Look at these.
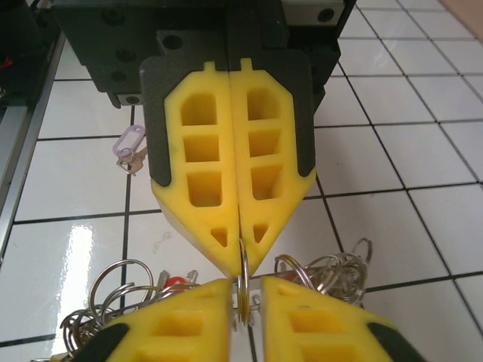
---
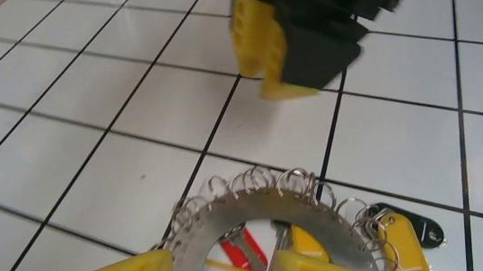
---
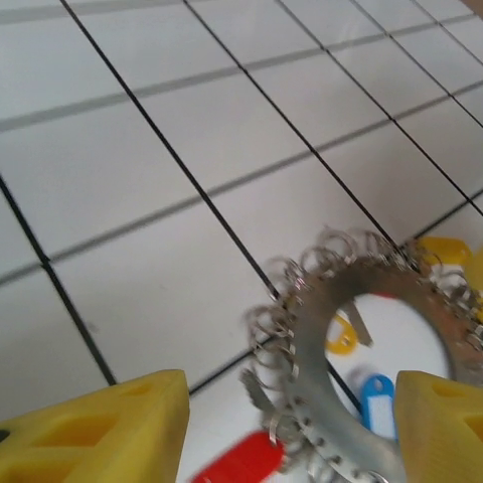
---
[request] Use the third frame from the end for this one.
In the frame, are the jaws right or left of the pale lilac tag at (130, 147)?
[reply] Right
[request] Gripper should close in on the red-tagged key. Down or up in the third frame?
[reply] Down
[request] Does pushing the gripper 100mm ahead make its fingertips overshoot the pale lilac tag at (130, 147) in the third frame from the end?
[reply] No
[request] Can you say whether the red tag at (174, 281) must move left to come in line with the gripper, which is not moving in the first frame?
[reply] No
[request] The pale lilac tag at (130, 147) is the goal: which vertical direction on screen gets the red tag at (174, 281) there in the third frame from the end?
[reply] Up
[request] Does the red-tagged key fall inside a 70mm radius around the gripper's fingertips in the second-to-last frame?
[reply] No
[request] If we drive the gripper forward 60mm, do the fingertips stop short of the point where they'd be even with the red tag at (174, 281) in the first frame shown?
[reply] Yes
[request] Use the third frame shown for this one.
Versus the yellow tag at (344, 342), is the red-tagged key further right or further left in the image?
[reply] Left
